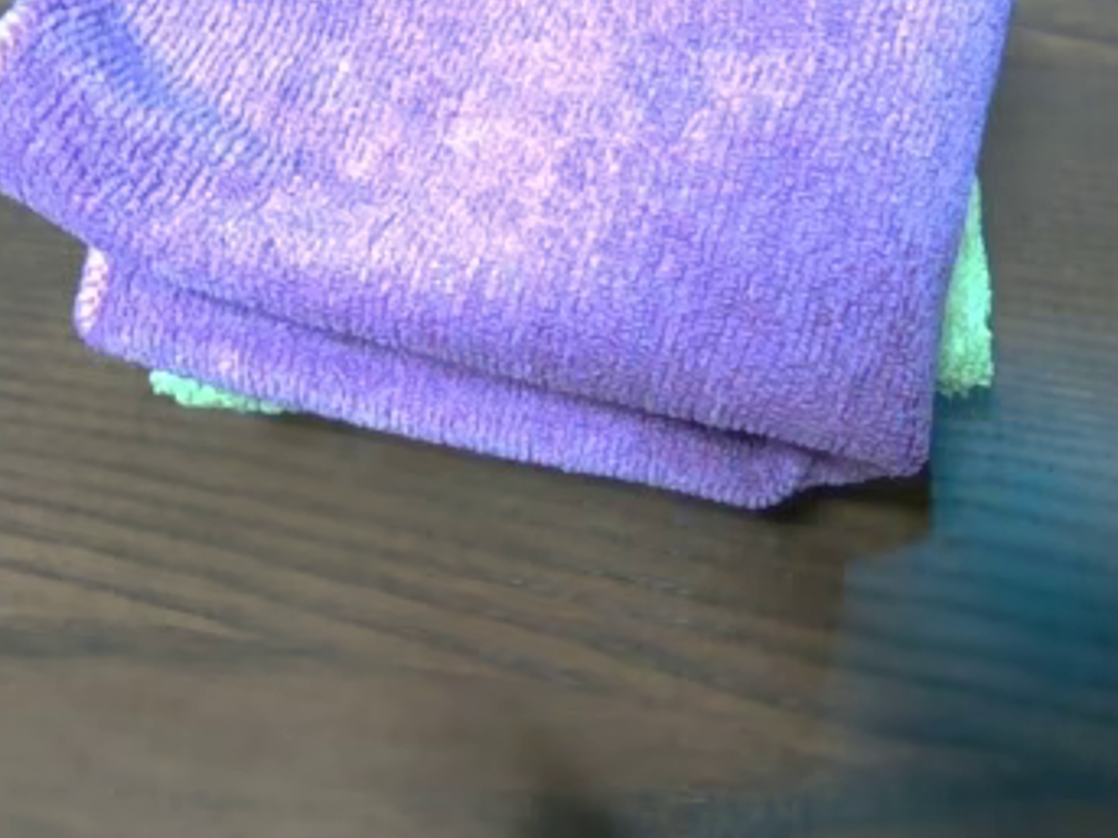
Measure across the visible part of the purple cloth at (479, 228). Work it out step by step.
Physical span ≈ 13.5 cm
Edges: (63, 228), (959, 228)
Apparent span = 959 - 63 = 896 px
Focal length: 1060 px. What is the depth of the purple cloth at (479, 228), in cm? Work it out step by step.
Distance = focal length × physical span / apparent span = 1060 × 13.5 / 896 = 16.0 cm
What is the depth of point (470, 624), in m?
0.200
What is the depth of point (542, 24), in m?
0.156
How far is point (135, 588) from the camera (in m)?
0.212
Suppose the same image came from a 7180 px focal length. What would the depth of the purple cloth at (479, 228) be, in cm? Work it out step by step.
Distance = focal length × physical span / apparent span = 7180 × 13.5 / 896 = 108.2 cm
